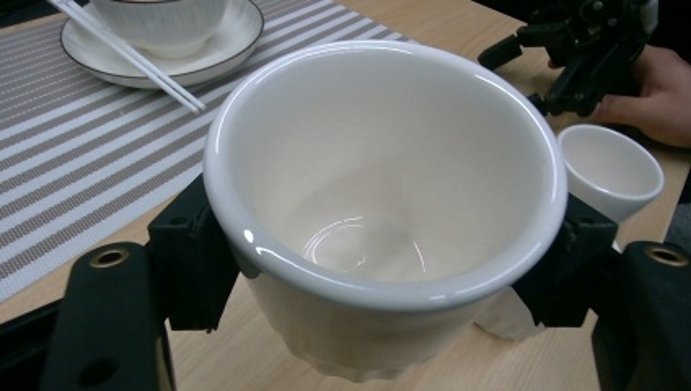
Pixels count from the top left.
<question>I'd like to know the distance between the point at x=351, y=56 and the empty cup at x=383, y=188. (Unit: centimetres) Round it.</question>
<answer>5 cm</answer>
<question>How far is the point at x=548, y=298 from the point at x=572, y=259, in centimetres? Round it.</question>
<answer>1 cm</answer>
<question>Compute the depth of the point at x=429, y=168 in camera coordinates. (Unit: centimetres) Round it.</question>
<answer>12 cm</answer>
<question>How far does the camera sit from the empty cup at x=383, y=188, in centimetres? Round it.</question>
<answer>13 cm</answer>
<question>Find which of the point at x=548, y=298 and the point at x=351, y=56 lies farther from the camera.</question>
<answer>the point at x=351, y=56</answer>
